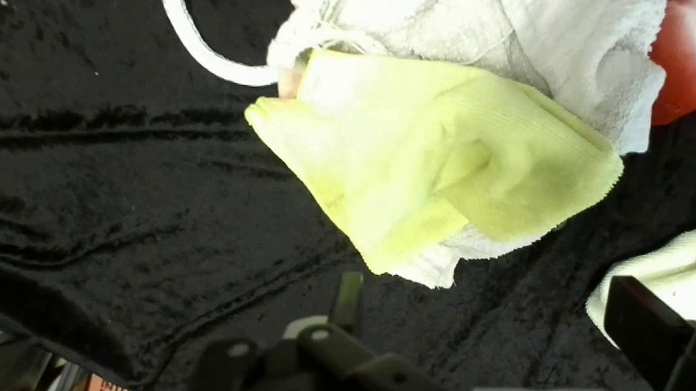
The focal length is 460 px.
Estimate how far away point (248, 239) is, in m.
0.388
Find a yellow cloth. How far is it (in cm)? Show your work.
Location: (427, 147)
Edges: (363, 55), (516, 238)
Size in the image = sqrt((516 - 363)^2 + (238 - 55)^2) = 239 px
Physical size ≈ 12.7 cm
Depth = focal length * physical size / size in the image = 460 * 12.7 / 239 = 24.4 cm
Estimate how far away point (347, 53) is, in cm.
24.9
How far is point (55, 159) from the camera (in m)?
0.376
